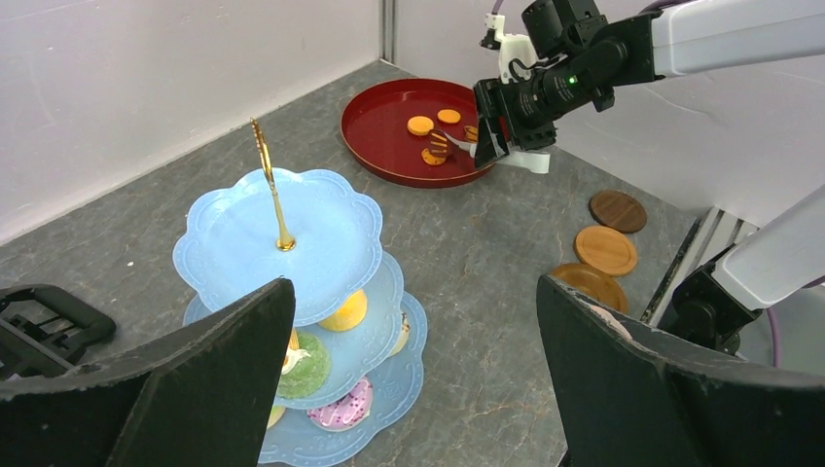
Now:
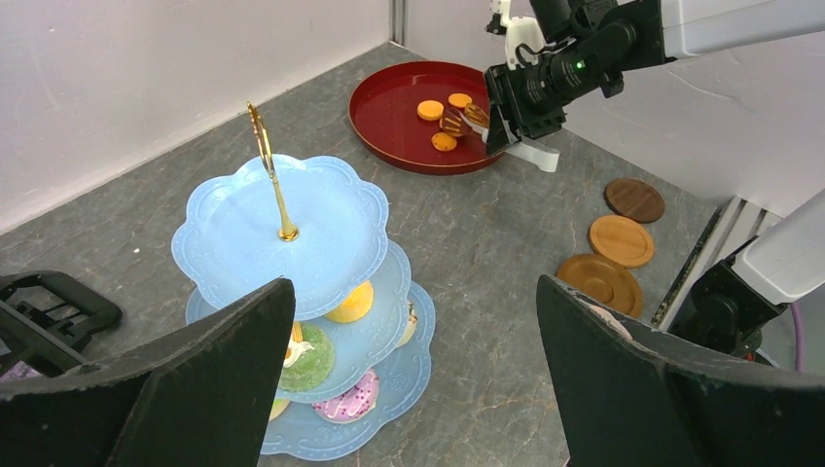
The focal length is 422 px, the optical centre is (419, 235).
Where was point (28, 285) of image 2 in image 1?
[21, 299]
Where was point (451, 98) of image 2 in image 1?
[440, 114]
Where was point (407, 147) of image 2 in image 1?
[397, 161]
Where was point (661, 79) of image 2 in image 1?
[640, 95]
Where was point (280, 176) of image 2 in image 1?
[278, 188]
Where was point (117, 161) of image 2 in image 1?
[111, 175]
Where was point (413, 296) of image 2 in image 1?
[406, 305]
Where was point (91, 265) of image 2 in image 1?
[85, 278]
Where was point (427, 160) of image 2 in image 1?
[418, 173]
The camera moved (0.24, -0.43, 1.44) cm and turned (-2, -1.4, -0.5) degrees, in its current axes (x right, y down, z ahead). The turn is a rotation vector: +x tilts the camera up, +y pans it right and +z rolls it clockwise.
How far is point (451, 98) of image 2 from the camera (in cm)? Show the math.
Same point in image 1: (440, 114)
Lens distortion: small
With the camera's turn undone = (440, 114) rotated by (2, 1.4, 0.5) degrees = (452, 98)
Shift in x = 452 - 451 = 1 px, too small to triangulate
Estimated depth ≈ 77.0 cm
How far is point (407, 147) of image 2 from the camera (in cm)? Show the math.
Same point in image 1: (397, 161)
Lens distortion: small
With the camera's turn undone = (397, 161) rotated by (2, 1.4, 0.5) degrees = (408, 146)
Shift in x = 408 - 407 = 1 px, too small to triangulate
Estimated depth ≈ 69.1 cm
